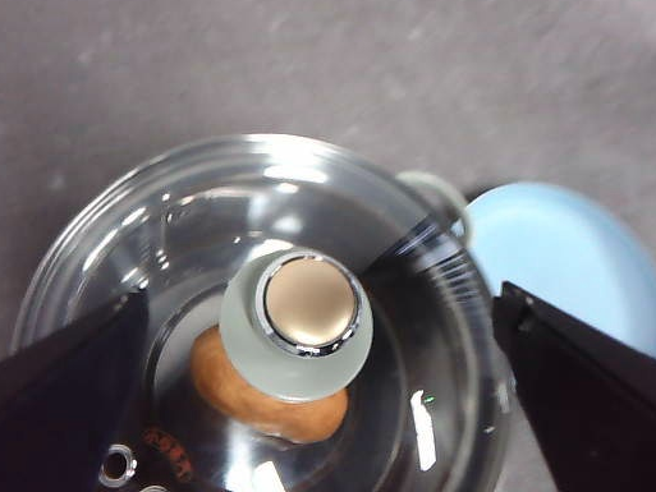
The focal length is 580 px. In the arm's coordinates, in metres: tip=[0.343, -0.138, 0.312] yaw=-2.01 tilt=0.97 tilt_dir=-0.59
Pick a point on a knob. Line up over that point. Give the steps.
Knob: at (311, 307)
Where the gripper would land: (230, 468)
Gap right in the picture ≈ 0.019 m
Gap up in the picture ≈ 0.043 m
Picture right, in the arm's axes = (cos(yaw), sin(yaw)) = (cos(-2.01), sin(-2.01)) = (-0.425, -0.905)
Picture up, in the arm's axes = (-sin(yaw), cos(yaw)) = (0.905, -0.425)
Move = gap right × picture right + gap up × picture up = 0.019 × (-0.425, -0.905) + 0.043 × (0.905, -0.425) = (0.031, -0.035) m
Target = tip + move = (0.343, -0.138) + (0.031, -0.035) = (0.374, -0.173) m
Length of the move = √(0.031² + (-0.035)²) = 0.047 m
Lined up before moving (within 0.02 m)? 0.047 ≥ 0.02, so no
